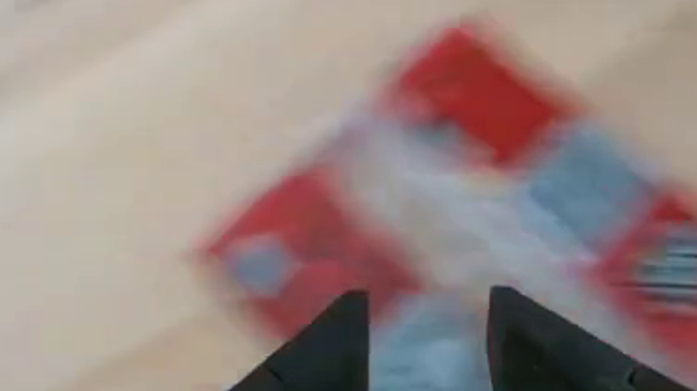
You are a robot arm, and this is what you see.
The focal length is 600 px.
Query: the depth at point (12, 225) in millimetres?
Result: 184 mm
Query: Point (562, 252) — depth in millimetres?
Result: 168 mm
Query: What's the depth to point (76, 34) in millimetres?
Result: 204 mm
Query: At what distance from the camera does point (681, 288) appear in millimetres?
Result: 162 mm
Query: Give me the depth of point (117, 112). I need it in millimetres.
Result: 193 mm
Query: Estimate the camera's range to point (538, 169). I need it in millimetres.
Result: 177 mm
